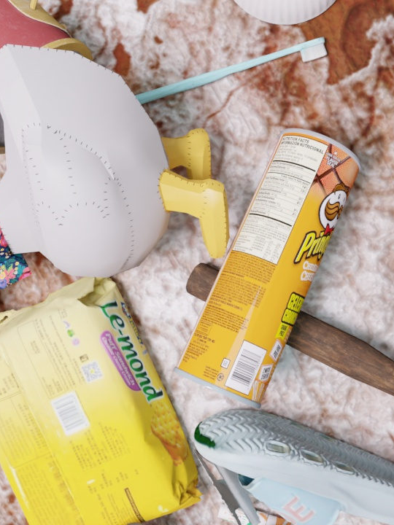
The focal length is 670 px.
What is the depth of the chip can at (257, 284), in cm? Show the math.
Opposite edges: (326, 136), (215, 390)
Physical size parallel to the image plane ≈ 22.6 cm
Apparent size = √((326 - 215)² + (390 - 136)²) = 277 px
Depth = focal length × physical size / apparent size = 670 × 22.6 / 277 = 54.7 cm
